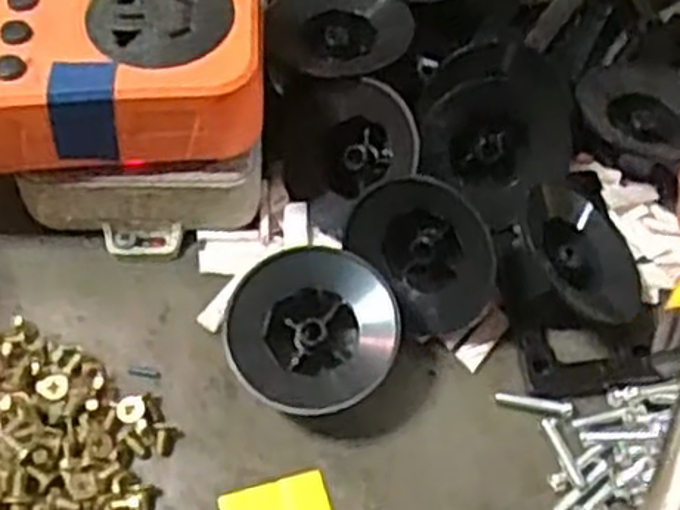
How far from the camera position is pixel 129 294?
302 millimetres

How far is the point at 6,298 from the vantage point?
30.0 centimetres

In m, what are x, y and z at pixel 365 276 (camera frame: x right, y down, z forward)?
(0.007, 0.006, 0.282)

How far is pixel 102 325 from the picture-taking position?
295 millimetres

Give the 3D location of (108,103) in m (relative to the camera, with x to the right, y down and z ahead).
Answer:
(-0.064, -0.042, 0.266)

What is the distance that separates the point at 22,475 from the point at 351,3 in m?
0.181

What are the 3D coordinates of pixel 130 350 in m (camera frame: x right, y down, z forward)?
(-0.063, 0.029, 0.292)

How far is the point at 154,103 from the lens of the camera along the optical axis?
26.7 cm

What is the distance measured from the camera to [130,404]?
27.5 cm

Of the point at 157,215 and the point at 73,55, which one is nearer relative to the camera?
the point at 73,55

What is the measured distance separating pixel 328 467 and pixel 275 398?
0.026 meters

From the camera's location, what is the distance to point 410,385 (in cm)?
29.0

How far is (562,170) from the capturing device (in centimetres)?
30.2

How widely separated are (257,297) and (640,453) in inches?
4.64

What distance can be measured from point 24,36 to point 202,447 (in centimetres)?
12.7

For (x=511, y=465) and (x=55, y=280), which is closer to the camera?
(x=511, y=465)

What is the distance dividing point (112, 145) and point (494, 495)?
14.9cm

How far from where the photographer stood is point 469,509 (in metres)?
0.268

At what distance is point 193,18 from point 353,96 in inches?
2.33

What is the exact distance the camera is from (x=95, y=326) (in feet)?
0.968

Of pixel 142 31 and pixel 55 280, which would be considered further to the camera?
pixel 55 280
